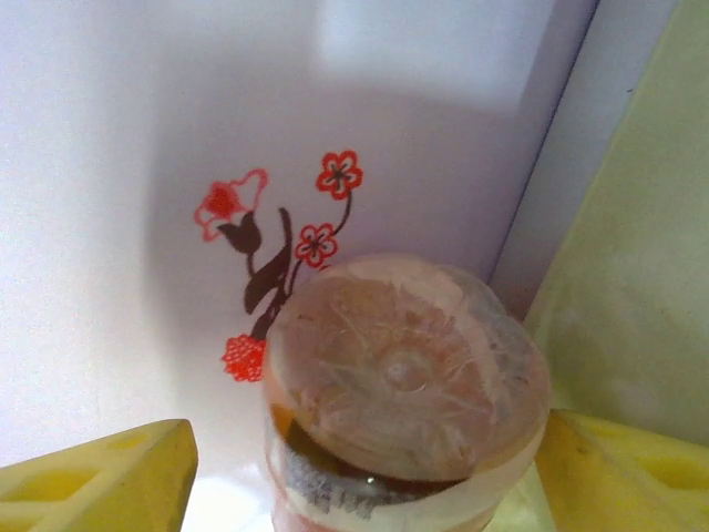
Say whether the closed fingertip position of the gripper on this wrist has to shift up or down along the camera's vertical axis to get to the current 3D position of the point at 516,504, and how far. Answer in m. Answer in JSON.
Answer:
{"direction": "down", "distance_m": 0.028}

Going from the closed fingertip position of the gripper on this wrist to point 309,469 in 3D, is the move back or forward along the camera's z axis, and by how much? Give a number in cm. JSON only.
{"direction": "back", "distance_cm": 2.3}

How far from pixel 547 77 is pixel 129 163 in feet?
0.337

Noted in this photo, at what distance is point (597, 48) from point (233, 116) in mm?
85

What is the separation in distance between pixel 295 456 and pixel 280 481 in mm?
13

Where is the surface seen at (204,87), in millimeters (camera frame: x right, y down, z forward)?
(-29, -34, 82)

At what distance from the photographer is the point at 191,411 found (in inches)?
4.68

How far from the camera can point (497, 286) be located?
0.129 metres

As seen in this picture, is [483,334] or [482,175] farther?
[482,175]

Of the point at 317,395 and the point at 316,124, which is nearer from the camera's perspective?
the point at 317,395

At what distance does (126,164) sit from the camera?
8.3cm

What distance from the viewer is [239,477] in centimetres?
14.0

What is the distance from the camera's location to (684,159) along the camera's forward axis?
80 mm

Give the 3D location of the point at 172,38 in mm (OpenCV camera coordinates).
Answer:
(-33, -41, 76)

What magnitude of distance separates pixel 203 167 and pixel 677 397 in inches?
4.09

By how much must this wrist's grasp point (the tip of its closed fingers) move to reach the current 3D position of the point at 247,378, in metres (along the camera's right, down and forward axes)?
(-0.033, -0.005, 0.029)

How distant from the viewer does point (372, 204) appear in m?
0.110

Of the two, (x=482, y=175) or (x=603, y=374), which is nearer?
(x=603, y=374)

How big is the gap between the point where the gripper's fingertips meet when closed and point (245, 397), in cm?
4.7

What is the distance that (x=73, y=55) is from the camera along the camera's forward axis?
0.236ft

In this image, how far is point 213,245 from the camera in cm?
9.8

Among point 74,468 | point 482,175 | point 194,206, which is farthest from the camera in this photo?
point 482,175

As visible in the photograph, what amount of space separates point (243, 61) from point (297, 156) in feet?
0.072

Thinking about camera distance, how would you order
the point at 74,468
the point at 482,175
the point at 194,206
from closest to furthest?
the point at 74,468, the point at 194,206, the point at 482,175

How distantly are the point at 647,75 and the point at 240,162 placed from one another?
85 millimetres

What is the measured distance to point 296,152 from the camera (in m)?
0.096

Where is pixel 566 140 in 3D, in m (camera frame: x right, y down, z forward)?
(0.052, -0.031, 0.107)
